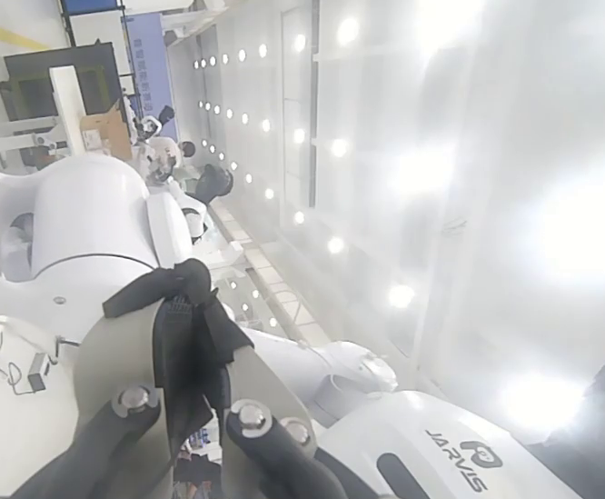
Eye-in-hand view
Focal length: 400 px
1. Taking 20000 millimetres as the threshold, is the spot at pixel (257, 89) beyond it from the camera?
No.
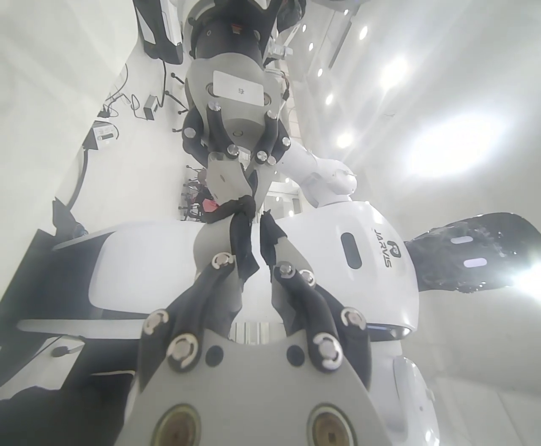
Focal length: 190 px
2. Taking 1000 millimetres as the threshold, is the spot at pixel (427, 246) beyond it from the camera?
No.
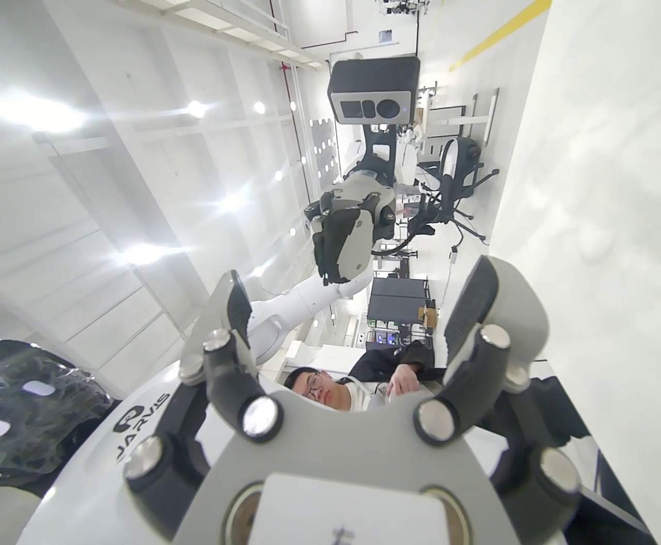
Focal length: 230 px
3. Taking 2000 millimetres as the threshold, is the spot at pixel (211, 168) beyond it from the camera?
Yes.
